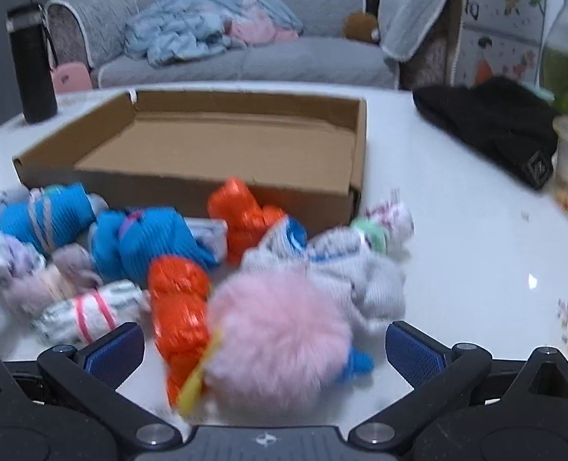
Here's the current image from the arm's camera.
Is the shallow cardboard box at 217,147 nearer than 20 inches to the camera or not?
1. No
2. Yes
2
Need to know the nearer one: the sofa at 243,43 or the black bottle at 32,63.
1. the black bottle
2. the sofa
1
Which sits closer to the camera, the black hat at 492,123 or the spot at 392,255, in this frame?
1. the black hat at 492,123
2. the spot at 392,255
2
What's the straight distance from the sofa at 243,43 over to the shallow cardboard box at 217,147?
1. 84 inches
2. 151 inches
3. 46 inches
3
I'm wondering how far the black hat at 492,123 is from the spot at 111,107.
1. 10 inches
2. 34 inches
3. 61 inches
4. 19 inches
4
